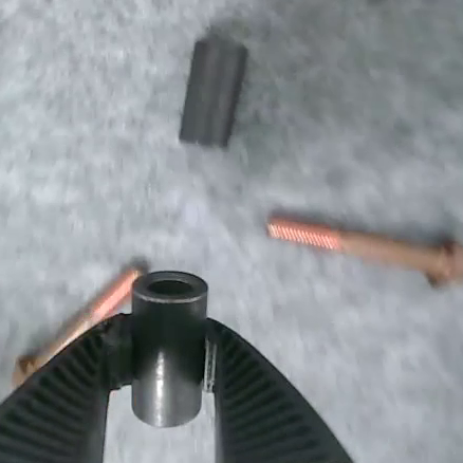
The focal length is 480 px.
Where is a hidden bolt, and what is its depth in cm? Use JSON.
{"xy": [103, 304], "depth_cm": 19.4}
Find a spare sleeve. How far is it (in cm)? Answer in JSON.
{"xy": [214, 92], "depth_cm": 15.7}
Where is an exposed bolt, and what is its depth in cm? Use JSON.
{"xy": [365, 248], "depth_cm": 18.2}
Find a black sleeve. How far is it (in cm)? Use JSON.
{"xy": [166, 311], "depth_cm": 11.7}
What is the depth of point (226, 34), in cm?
16.5
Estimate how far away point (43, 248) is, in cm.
19.6
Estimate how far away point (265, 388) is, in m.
0.103
